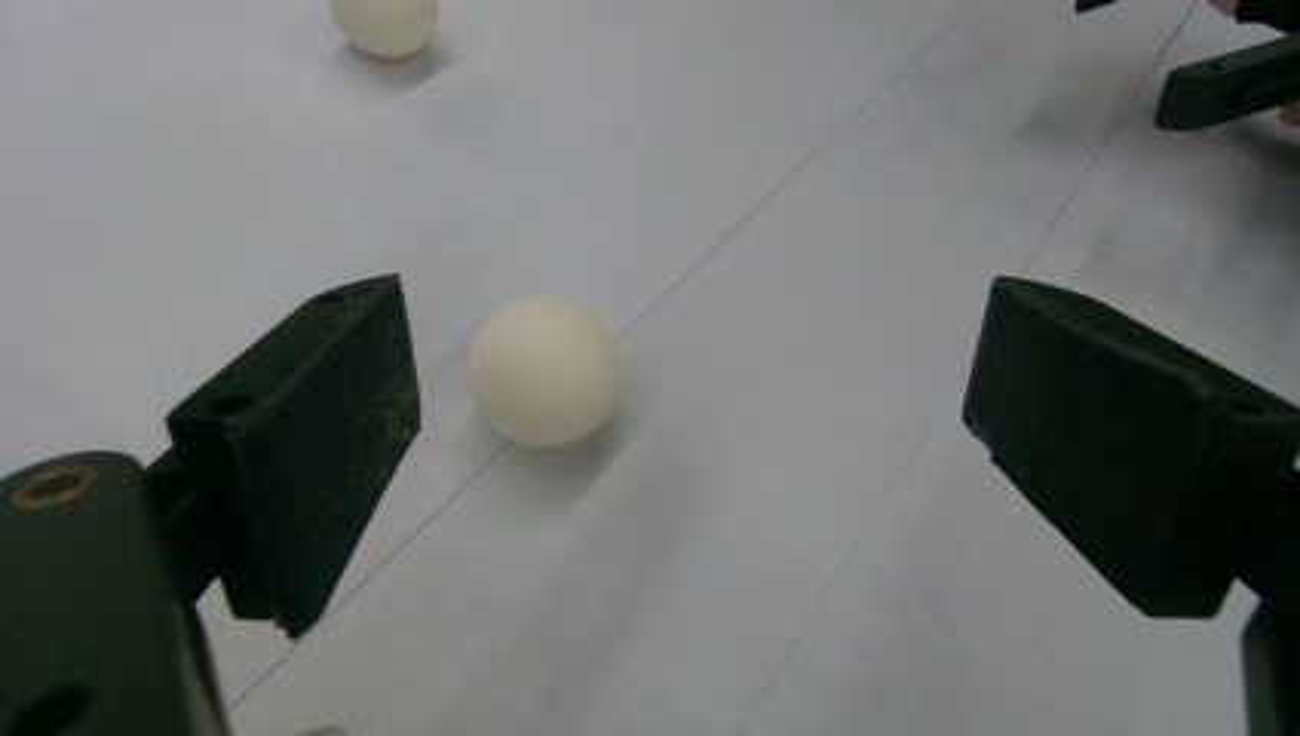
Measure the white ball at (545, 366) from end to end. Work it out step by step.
Actual span ≈ 3.8 cm
Opposite edges: (545, 295), (545, 446)
Span in the image = 446 - 295 = 151 px
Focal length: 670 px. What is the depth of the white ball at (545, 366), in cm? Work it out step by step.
Depth = focal length * actual span / span in the image = 670 * 3.8 / 151 = 16.9 cm
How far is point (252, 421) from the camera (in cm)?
6.4
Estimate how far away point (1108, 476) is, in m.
0.076
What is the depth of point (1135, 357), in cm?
7.2
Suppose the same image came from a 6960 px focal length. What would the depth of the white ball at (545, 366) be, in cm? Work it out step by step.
Depth = focal length * actual span / span in the image = 6960 * 3.8 / 151 = 175.2 cm
